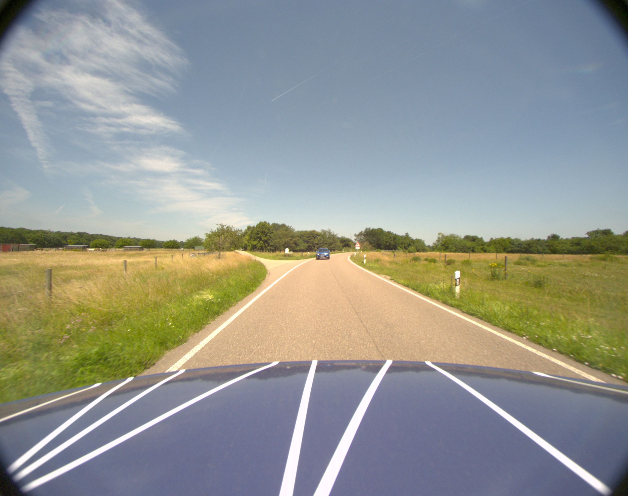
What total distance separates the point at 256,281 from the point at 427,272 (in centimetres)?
1353

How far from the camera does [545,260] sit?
32.9 meters

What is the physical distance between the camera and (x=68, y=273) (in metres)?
13.5

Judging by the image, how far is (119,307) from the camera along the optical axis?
5.22m

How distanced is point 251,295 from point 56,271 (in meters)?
17.2

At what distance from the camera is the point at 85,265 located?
1929 centimetres

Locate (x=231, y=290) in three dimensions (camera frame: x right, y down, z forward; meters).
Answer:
(-3.11, 1.49, 8.17)

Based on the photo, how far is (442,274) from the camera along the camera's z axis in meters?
16.3

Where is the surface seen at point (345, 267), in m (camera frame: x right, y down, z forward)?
(2.61, 1.46, 19.25)

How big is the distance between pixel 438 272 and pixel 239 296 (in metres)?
16.0

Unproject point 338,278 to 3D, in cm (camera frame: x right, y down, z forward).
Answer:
(125, 150, 1189)

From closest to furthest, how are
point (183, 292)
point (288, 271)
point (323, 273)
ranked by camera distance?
point (183, 292)
point (323, 273)
point (288, 271)

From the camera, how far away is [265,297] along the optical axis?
7692 mm

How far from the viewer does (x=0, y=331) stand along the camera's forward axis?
4.73 metres

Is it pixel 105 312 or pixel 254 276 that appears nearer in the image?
pixel 105 312

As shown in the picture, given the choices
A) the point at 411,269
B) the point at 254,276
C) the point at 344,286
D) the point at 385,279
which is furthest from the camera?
the point at 411,269

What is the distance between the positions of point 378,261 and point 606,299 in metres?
15.7

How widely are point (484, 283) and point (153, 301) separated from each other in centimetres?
1568

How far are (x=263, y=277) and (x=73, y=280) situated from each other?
10.6 m

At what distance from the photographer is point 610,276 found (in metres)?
17.2

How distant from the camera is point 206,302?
571cm

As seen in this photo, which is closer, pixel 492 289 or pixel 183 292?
pixel 183 292

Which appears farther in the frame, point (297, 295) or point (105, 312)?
point (297, 295)
